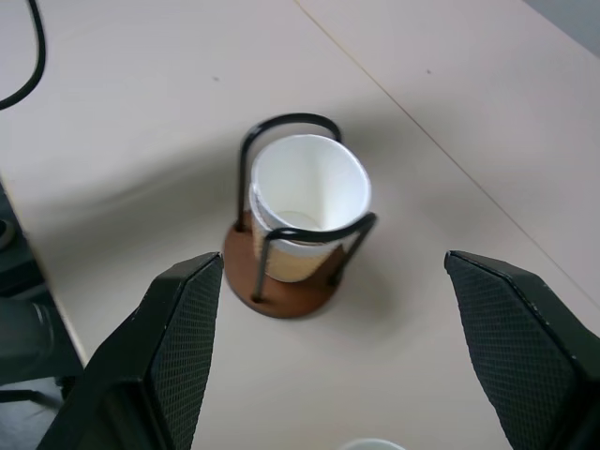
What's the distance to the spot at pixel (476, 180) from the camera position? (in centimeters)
approximately 41.5 centimeters
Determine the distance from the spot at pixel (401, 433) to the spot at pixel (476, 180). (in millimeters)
approximately 279 millimeters
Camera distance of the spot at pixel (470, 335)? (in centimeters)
approximately 9.3 centimeters
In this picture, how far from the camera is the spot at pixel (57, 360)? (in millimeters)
approximately 461 millimeters
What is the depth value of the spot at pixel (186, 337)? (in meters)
approximately 0.073 meters
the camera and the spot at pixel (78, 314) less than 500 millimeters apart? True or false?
true
